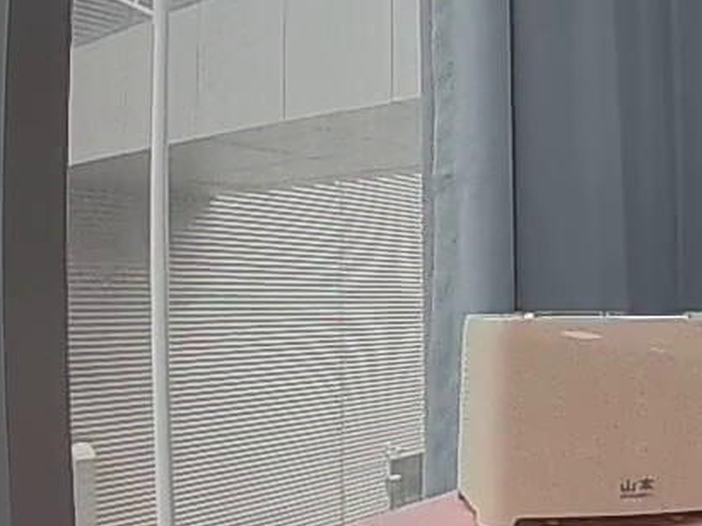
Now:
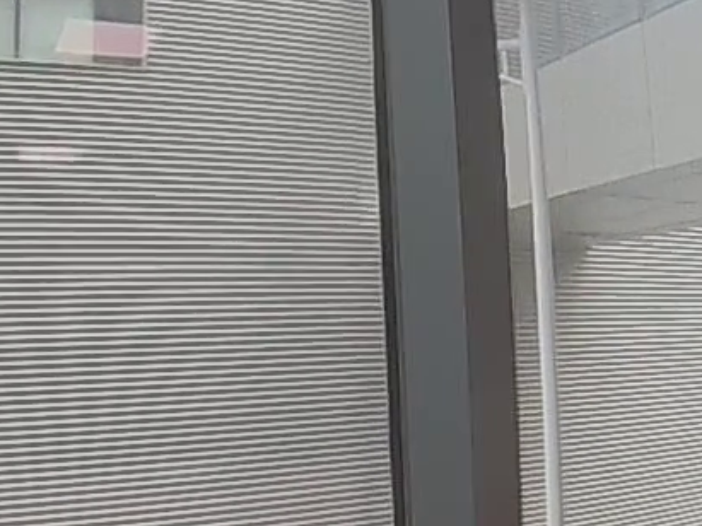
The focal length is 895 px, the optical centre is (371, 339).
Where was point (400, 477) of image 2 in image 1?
out of view
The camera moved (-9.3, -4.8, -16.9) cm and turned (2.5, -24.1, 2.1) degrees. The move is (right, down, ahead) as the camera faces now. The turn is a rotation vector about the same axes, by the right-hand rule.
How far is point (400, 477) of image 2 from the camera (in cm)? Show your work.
Same point in image 1: out of view, so can't triangulate
Depth ~ 108.0 cm
